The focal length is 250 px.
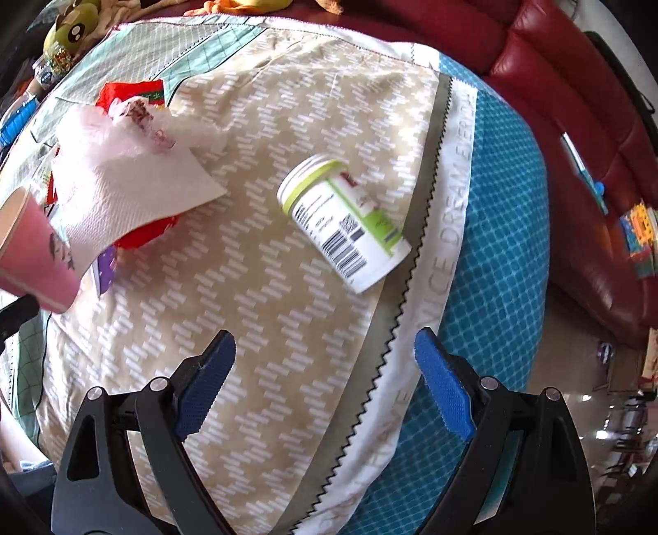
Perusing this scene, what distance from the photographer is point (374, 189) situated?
8.95 inches

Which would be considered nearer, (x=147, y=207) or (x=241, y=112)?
(x=147, y=207)

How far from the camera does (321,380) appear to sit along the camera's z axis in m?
0.183

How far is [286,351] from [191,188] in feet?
0.499

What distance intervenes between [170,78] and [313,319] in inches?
15.05

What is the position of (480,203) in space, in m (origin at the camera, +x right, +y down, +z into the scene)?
(0.168, -0.068, 0.232)

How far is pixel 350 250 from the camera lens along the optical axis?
0.173 meters

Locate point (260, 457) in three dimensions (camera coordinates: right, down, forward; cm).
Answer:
(-5.3, 15.7, 15.8)

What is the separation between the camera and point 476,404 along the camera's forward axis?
0.063 metres

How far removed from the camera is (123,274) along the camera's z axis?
17.6 centimetres

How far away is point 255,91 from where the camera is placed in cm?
23.0

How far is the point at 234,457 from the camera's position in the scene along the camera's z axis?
0.509 ft

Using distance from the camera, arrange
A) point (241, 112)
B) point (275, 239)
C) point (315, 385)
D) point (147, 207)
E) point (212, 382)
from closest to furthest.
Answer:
1. point (212, 382)
2. point (147, 207)
3. point (315, 385)
4. point (275, 239)
5. point (241, 112)

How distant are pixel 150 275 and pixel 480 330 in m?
0.306

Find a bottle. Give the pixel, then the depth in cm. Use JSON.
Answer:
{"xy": [345, 224], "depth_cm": 17.1}

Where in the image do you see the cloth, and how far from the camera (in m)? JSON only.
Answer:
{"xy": [288, 329], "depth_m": 0.190}

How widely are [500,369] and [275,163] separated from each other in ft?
0.998

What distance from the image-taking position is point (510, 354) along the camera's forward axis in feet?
0.656

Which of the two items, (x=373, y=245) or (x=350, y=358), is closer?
(x=373, y=245)
